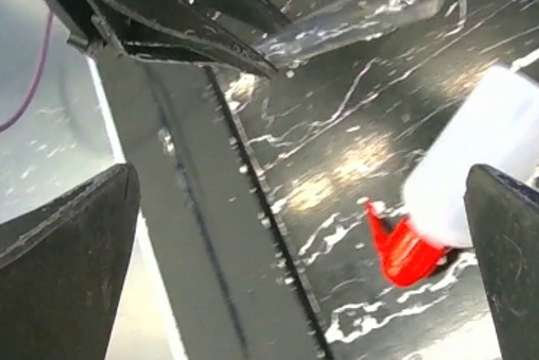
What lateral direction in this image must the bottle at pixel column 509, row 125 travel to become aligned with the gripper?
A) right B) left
B)
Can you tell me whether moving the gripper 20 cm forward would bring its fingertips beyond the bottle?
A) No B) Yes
B)
